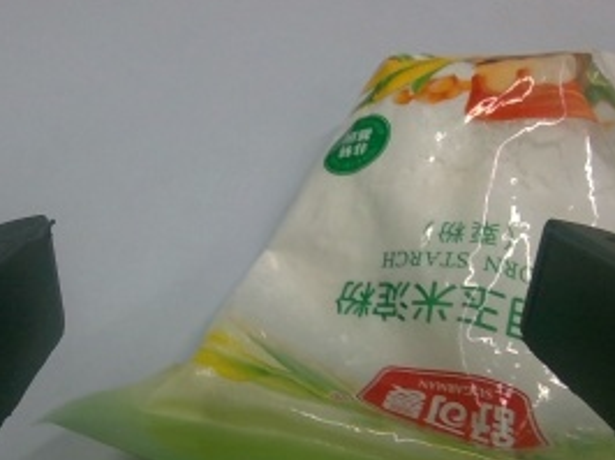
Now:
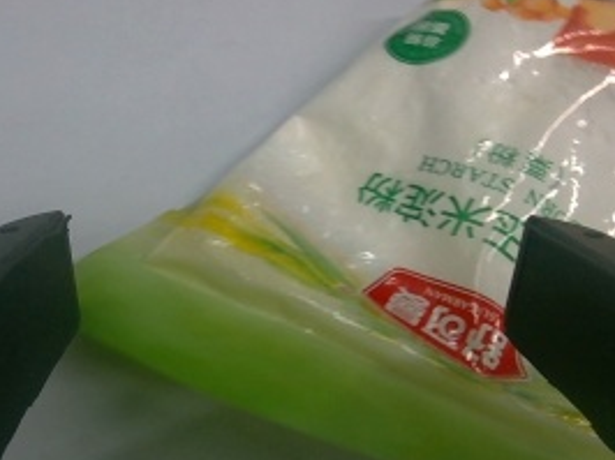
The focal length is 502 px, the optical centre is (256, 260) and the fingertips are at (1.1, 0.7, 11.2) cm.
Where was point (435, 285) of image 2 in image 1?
[427, 375]
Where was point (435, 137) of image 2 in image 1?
[387, 233]
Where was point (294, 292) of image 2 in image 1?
[288, 406]
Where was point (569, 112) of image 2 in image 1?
[498, 172]
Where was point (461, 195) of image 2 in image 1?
[424, 281]
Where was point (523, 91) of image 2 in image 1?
[453, 166]
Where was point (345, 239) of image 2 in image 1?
[331, 350]
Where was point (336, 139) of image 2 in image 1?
[305, 261]
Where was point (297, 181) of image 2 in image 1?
[278, 307]
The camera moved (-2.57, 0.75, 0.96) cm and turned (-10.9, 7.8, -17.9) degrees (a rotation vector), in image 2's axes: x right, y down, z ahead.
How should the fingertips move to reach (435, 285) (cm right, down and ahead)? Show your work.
In image 1: (427, 375)
Lens distortion: small
Without the rotation = (427, 375) rotated by (10.9, -7.8, 17.9) degrees = (324, 310)
Disparity in x = 324 − 435 = -111 px
Pixels from centre = 324 − 256 = 68 px
Depth = (focal length × move right − pixels from centre × move ahead) ÷ disparity = (502 × (-2.57) − 68 × 0.96) ÷ (-111) = (-1290.14 − 65.28) ÷ (-111) = -1355.42 ÷ (-111) = 12.2 cm
Right of the camera = (x − centre x) × depth ÷ focal length = (435 − 256) × 12.2 ÷ 502 = 4.4 cm
Down from the camera = (y − centre y) × depth ÷ focal length = (285 − 260) × 12.2 ÷ 502 = 0.6 cm
From the fingertips = (right, down, depth) − fingertips = (4.4, 0.6, 12.2) − (1.1, 0.7, 11.2) = (3.3, -0.1, 1.0) cm
Between the fingers? maybe
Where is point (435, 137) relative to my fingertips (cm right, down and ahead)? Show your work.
In image 1: (387, 233)
Lens distortion: small
Without the rotation = (387, 233) rotated by (10.9, -7.8, 17.9) degrees = (336, 170)
Disparity in x = 336 − 435 = -99 px
Pixels from centre = 336 − 256 = 80 px
Depth = (focal length × move right − pixels from centre × move ahead) ÷ disparity = (502 × (-2.57) − 80 × 0.96) ÷ (-99) = (-1290.14 − 76.8) ÷ (-99) = -1366.94 ÷ (-99) = 13.8 cm
Right of the camera = (x − centre x) × depth ÷ focal length = (435 − 256) × 13.8 ÷ 502 = 4.9 cm
Down from the camera = (y − centre y) × depth ÷ focal length = (137 − 260) × 13.8 ÷ 502 = -3.4 cm
From the fingertips = (right, down, depth) − fingertips = (4.9, -3.4, 13.8) − (1.1, 0.7, 11.2) = (3.8, -4.1, 2.6) cm
Between the fingers? no
